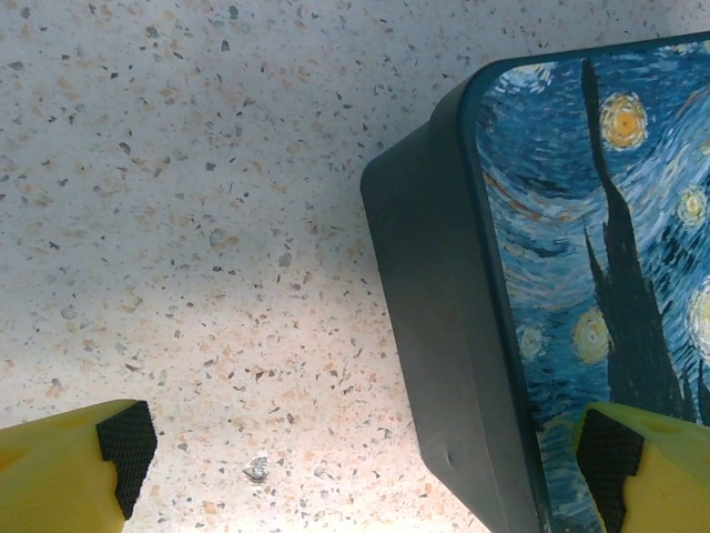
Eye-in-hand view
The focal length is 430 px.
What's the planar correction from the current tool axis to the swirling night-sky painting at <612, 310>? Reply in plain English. It's 55 millimeters right and 22 millimeters up.
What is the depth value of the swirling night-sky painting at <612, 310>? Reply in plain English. Somewhere near 93 millimeters.
